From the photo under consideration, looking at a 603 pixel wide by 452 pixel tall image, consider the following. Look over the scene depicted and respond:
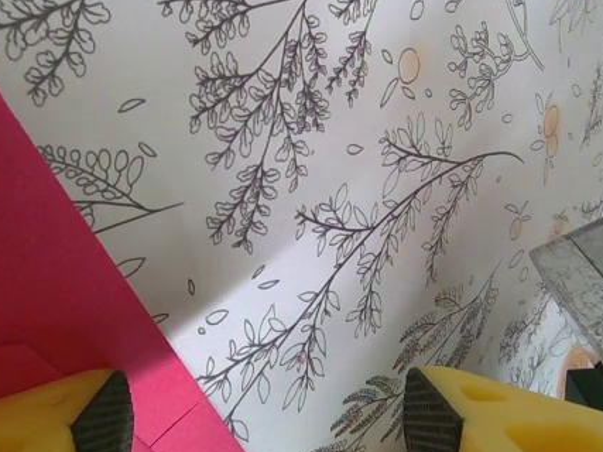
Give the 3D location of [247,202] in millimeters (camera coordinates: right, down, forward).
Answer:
(-11, -5, 109)

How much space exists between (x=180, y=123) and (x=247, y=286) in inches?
1.46

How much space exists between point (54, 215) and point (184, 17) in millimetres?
40

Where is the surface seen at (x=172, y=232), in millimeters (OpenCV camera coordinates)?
(-23, 1, 97)

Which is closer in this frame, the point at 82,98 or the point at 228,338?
the point at 82,98

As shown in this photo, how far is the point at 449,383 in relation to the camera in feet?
0.28

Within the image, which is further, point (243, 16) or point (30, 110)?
point (243, 16)

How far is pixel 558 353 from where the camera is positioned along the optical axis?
261 millimetres

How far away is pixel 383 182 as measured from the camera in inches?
5.52

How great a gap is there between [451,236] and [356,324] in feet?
0.15

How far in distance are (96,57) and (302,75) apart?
45mm

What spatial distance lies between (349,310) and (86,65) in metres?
0.09

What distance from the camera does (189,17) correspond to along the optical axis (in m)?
0.09

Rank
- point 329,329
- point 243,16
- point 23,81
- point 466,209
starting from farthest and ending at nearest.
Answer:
point 466,209 > point 329,329 > point 243,16 > point 23,81

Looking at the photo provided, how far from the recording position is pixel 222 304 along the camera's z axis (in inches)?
4.31

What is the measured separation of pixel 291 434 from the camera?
0.13 meters

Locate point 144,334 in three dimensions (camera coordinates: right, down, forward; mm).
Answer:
(-27, 19, 94)

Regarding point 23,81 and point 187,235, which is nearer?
point 23,81

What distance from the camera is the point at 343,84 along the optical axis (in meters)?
0.12

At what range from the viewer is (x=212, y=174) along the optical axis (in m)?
0.10

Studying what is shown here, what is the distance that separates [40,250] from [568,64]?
0.20 m

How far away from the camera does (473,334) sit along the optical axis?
19.3 centimetres

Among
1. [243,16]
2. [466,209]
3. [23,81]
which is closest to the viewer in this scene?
[23,81]
